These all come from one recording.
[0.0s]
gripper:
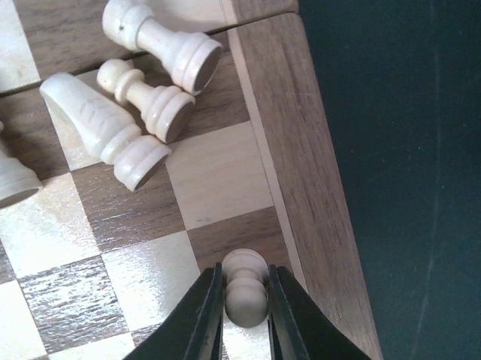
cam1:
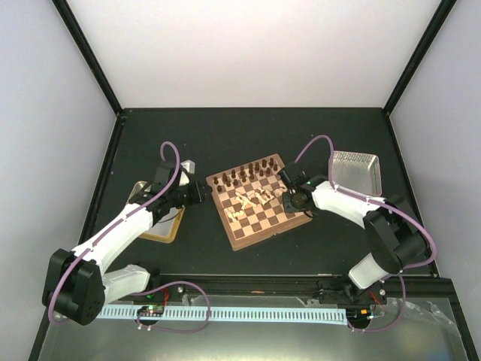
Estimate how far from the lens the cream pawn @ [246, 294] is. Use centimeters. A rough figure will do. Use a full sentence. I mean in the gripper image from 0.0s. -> The estimated depth of the cream pawn @ [246, 294] from the camera is 8 centimetres.
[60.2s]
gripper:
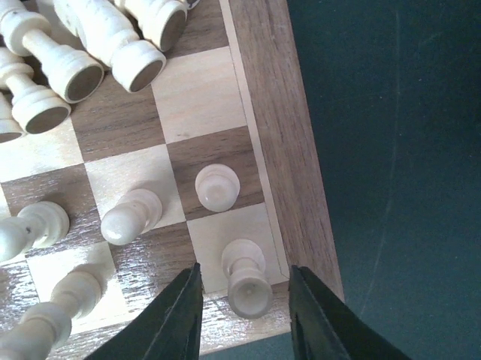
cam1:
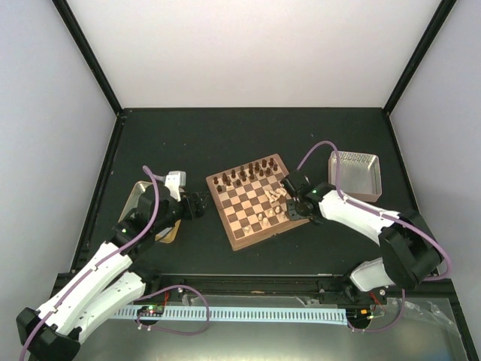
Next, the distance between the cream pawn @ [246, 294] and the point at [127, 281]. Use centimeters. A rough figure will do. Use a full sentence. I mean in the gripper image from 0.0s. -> The direct distance between the cream pawn @ [246, 294] and the point at [127, 281] works out to 4 centimetres.
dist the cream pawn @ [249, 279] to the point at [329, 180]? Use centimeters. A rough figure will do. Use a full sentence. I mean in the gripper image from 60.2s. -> From the cream pawn @ [249, 279] to the point at [329, 180] it is 7 centimetres.
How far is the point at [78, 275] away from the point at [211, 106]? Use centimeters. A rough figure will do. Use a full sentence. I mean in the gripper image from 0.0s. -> The straight-line distance between the point at [78, 275] and the point at [211, 106] is 7 centimetres.
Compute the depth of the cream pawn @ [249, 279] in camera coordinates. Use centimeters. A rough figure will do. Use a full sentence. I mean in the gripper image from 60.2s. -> The distance between the lens and the cream pawn @ [249, 279] is 8 centimetres.
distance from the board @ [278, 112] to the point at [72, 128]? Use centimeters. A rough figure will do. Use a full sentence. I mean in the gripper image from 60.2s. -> In the real scene, the board @ [278, 112] and the point at [72, 128] are separated by 7 centimetres, point to point.
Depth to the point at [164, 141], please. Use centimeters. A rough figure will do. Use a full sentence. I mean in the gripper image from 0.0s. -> The range from the camera to the point at [164, 141] is 9 centimetres.
